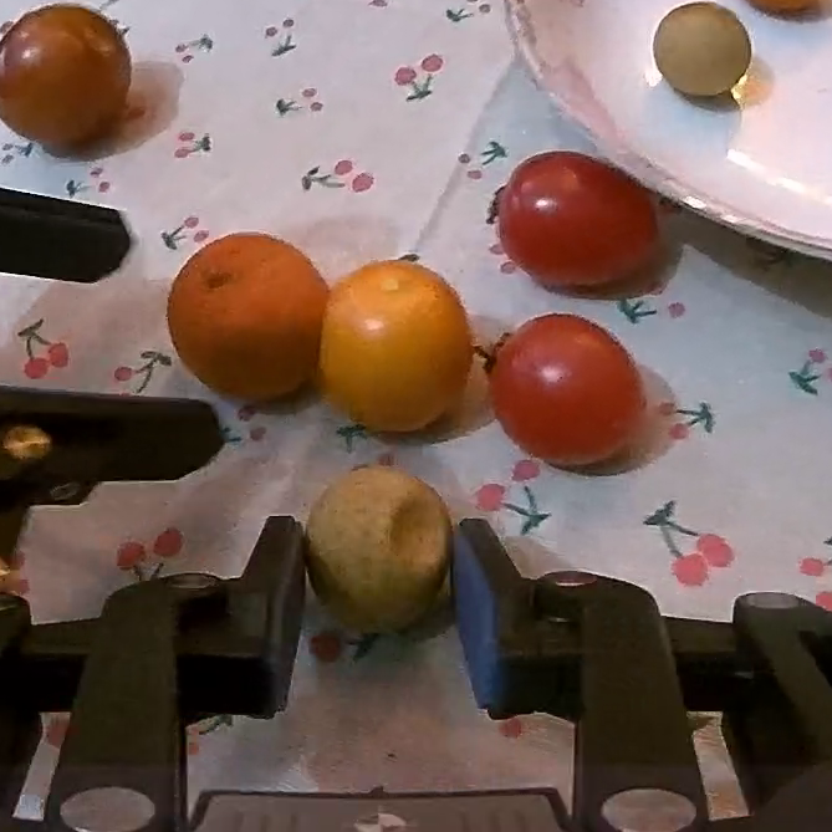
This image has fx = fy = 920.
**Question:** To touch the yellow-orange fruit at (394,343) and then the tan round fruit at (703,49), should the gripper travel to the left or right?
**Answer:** right

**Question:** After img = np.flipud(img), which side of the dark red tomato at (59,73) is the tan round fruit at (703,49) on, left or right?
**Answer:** right

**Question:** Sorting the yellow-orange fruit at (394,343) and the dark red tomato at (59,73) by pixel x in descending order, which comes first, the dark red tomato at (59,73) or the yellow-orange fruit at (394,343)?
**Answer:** the yellow-orange fruit

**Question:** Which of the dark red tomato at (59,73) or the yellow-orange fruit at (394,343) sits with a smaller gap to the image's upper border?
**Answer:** the dark red tomato

